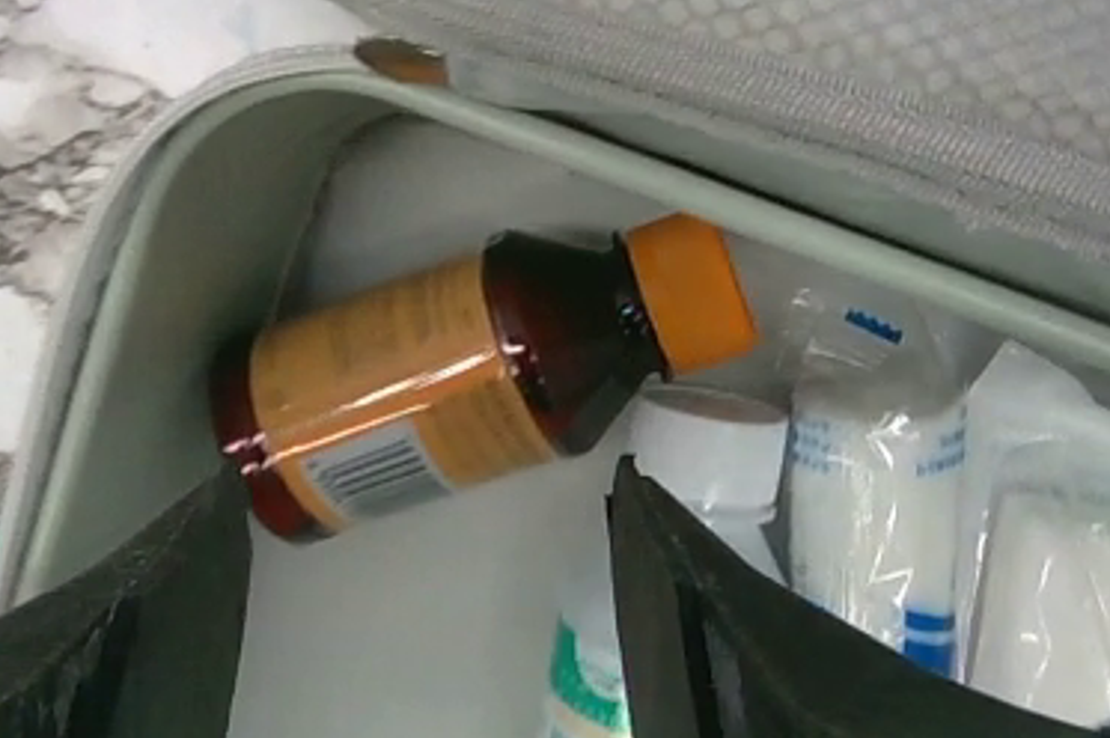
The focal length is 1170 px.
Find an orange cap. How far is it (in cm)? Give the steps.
Pixel: (688, 287)
Edges: (667, 219), (716, 360)
Apparent size = √((716 - 667)² + (360 - 219)²) = 149 px
True size ≈ 2.6 cm
Depth = focal length × true size / apparent size = 1170 × 2.6 / 149 = 20.4 cm
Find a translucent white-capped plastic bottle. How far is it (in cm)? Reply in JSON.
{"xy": [709, 447], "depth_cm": 21.1}
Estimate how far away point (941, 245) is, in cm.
16.5
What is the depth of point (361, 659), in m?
0.269
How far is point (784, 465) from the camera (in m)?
0.215
